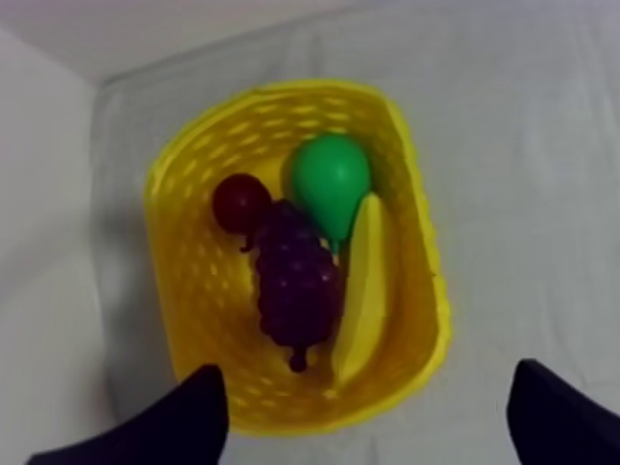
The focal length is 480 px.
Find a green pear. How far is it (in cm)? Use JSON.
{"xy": [331, 179], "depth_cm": 34.9}
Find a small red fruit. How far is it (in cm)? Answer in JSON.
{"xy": [241, 199], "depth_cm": 37.3}
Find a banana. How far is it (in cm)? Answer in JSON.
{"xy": [364, 291], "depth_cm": 33.1}
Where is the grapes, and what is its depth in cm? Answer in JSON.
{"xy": [295, 285], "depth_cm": 33.6}
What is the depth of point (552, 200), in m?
0.391
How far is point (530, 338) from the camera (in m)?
0.387
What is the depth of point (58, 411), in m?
0.357
